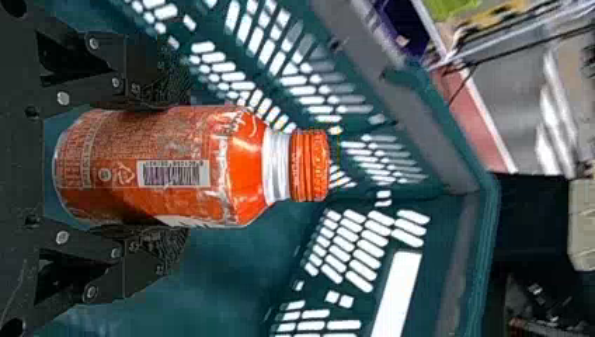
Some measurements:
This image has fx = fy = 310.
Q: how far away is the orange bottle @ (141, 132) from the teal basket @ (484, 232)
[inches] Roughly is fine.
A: Around 12in, point to point.
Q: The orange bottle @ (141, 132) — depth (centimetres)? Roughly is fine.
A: About 15cm.
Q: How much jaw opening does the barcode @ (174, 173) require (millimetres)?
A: My estimate is 13mm.
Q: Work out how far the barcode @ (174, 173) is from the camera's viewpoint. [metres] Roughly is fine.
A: The barcode @ (174, 173) sits about 0.14m away.
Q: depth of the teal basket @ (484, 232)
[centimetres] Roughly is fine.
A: The camera is 28cm from the teal basket @ (484, 232).
